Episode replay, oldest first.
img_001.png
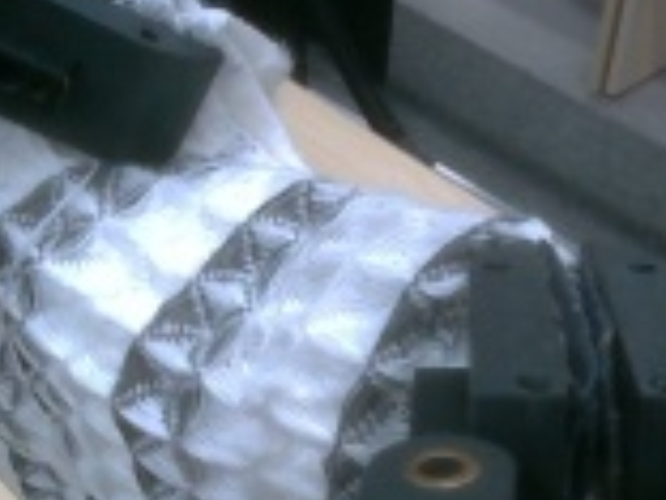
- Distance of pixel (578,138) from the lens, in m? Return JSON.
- {"estimate_m": 1.747}
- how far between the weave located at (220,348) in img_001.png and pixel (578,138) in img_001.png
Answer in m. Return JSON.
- {"estimate_m": 1.717}
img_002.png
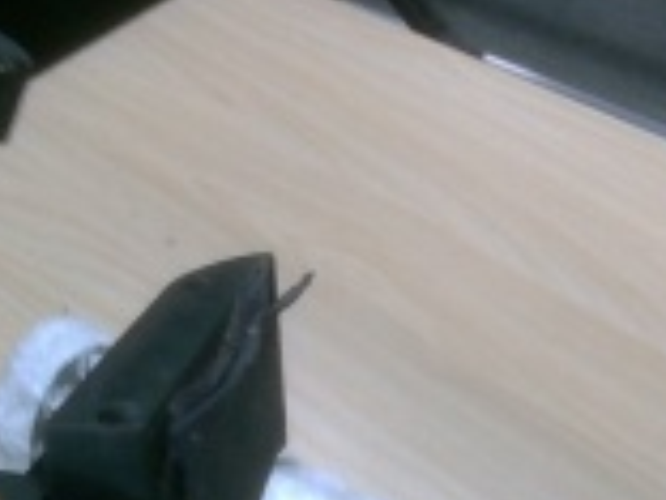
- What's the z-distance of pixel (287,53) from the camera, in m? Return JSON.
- {"estimate_m": 0.583}
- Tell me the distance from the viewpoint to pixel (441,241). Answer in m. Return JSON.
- {"estimate_m": 0.453}
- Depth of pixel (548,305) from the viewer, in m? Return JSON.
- {"estimate_m": 0.413}
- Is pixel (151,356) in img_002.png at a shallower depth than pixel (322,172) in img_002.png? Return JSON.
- {"estimate": true}
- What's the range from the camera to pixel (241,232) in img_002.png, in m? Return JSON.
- {"estimate_m": 0.483}
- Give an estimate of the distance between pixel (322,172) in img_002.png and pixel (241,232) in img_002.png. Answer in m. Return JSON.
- {"estimate_m": 0.056}
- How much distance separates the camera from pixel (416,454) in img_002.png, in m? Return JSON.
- {"estimate_m": 0.376}
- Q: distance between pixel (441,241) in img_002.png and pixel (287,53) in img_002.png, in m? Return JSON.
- {"estimate_m": 0.192}
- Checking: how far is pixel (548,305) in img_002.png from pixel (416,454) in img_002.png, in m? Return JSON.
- {"estimate_m": 0.094}
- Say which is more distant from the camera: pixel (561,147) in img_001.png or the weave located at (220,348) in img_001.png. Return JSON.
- {"estimate": "pixel (561,147) in img_001.png"}
